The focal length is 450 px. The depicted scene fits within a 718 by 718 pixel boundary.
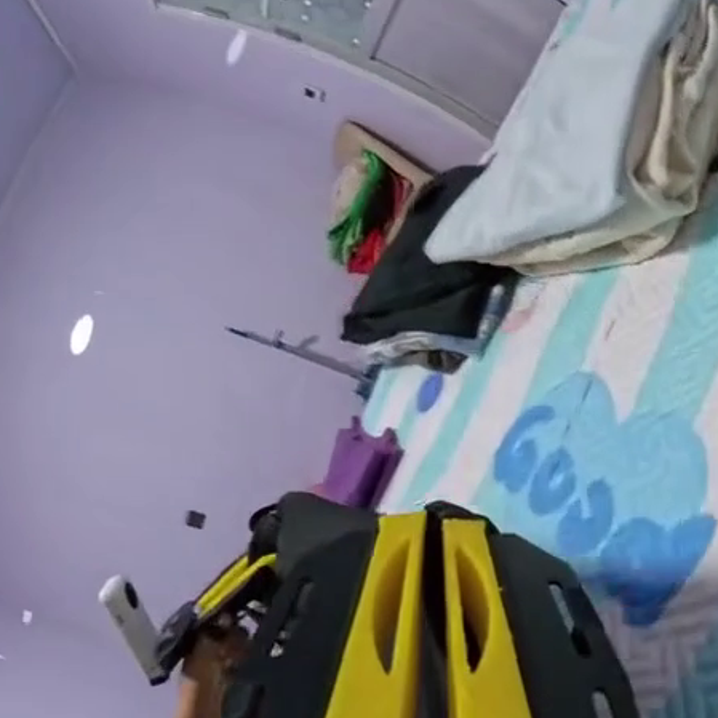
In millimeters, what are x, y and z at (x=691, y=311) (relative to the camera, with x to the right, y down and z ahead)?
(240, -54, 286)

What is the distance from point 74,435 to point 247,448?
3.865 feet

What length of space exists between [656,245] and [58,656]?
143.06 inches

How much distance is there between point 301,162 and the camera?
9.313ft

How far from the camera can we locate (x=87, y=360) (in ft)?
8.915

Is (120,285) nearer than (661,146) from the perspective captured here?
No

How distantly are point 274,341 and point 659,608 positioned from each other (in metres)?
2.726

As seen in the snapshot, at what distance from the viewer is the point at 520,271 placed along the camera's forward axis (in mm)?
555

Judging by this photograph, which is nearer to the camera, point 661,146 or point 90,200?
point 661,146

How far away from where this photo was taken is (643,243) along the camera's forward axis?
348 mm

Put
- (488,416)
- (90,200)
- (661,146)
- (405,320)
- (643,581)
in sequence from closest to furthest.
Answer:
(643,581), (661,146), (488,416), (405,320), (90,200)

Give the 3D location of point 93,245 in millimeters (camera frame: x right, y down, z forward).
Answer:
(-1664, -821, 2717)

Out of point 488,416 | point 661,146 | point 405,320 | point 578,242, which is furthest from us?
point 405,320

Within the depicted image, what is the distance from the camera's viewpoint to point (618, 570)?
0.778 feet

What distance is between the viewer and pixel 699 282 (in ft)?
0.952

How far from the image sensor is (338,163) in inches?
109.28

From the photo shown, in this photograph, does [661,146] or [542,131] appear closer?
[661,146]

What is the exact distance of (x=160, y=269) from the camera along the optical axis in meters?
2.773

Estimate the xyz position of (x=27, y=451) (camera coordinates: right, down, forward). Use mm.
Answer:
(-2259, 422, 2650)

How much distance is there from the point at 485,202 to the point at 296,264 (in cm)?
243.8

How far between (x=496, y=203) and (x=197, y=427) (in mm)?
2650

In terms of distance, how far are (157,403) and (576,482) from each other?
2848 millimetres

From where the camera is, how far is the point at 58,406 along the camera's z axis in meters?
2.687
